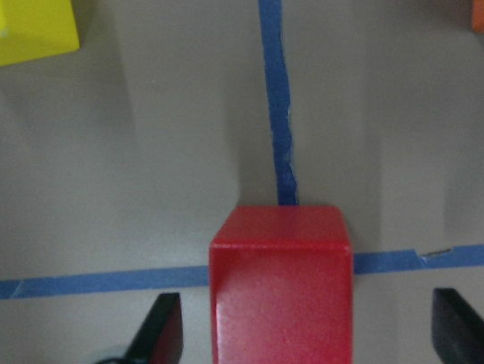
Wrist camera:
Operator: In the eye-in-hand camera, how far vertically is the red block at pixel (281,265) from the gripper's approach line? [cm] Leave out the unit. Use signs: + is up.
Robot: 2.1
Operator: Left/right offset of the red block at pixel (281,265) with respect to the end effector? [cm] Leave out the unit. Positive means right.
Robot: -0.9
